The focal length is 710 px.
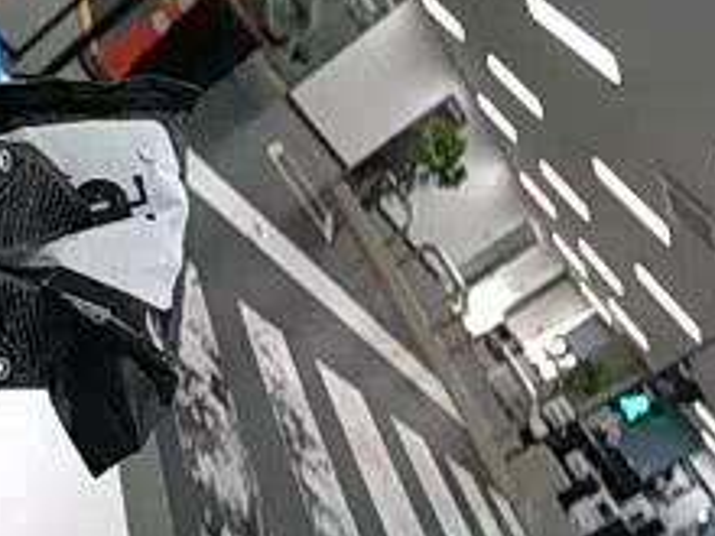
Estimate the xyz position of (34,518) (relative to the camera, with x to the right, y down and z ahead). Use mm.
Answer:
(-215, 166, 453)

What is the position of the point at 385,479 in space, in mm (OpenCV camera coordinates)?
(141, 1137, 3826)

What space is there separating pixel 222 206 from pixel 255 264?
43.5 cm

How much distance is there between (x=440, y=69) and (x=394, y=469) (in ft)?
16.684

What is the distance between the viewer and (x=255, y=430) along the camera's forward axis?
277.8cm

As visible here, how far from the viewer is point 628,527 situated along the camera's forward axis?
22.968 ft

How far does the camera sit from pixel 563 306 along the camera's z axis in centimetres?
746.3

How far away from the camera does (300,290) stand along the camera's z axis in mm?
4655

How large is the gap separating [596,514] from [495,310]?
221.9cm

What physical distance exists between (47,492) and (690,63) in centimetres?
431.4

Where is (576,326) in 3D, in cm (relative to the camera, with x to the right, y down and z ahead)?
(223.2, 59.8, 741.0)

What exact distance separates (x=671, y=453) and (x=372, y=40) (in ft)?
17.362

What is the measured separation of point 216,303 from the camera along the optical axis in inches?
128.76

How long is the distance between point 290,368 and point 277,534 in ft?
4.117

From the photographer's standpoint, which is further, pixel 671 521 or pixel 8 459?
pixel 671 521

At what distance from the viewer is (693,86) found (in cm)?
415.9

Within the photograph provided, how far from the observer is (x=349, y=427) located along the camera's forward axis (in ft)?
12.700

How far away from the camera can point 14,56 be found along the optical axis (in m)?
2.808

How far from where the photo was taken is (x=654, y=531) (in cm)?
694.1
